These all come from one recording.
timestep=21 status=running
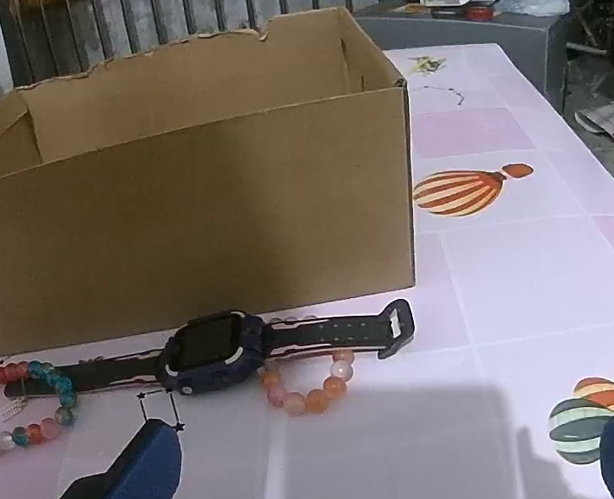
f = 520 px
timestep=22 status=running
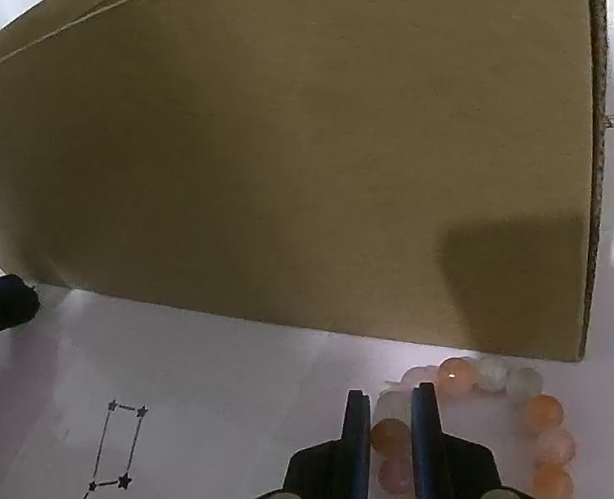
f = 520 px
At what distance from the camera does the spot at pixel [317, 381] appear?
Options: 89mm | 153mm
153mm
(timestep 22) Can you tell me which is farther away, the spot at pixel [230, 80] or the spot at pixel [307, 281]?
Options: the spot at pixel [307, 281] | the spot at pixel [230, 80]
the spot at pixel [307, 281]
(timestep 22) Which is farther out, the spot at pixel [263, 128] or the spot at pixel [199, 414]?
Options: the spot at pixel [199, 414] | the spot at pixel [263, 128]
the spot at pixel [199, 414]
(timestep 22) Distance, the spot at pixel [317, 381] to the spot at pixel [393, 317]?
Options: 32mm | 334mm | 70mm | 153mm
32mm
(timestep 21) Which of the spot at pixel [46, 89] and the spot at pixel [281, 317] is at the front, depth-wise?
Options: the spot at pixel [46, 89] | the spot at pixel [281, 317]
the spot at pixel [281, 317]
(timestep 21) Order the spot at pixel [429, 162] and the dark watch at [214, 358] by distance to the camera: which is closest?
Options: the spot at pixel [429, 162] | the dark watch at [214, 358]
the dark watch at [214, 358]
